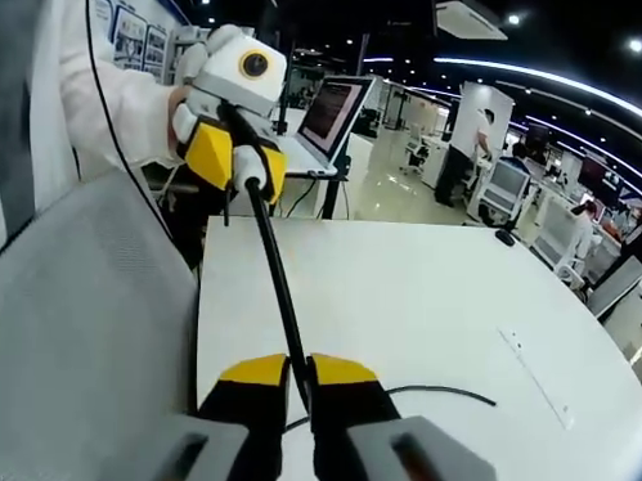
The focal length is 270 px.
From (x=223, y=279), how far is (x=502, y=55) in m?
4.99

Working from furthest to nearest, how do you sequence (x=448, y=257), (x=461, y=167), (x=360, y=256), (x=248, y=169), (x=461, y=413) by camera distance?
(x=461, y=167), (x=448, y=257), (x=360, y=256), (x=461, y=413), (x=248, y=169)

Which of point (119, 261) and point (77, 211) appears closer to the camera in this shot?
point (77, 211)

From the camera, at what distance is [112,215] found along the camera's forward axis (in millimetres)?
249

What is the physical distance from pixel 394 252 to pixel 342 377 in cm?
59.9

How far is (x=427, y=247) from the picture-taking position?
0.73 metres

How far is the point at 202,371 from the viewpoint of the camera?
29.9cm

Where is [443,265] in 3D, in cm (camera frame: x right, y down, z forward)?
(32.0, 6.6, 65.7)

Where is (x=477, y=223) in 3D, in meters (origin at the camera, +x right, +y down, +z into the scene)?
(1.958, -0.206, 2.970)

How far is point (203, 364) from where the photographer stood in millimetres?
308

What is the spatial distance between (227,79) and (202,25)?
4872mm

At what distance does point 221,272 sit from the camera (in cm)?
47.5

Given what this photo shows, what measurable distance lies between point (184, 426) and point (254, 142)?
0.541 ft

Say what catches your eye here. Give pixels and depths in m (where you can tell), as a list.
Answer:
- gland [246,165]: 0.147 m
- cable [275,279]

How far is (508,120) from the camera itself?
14.933 ft

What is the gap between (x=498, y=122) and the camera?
15.186ft

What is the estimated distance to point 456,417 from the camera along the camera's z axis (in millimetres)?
297

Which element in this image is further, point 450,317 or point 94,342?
point 450,317
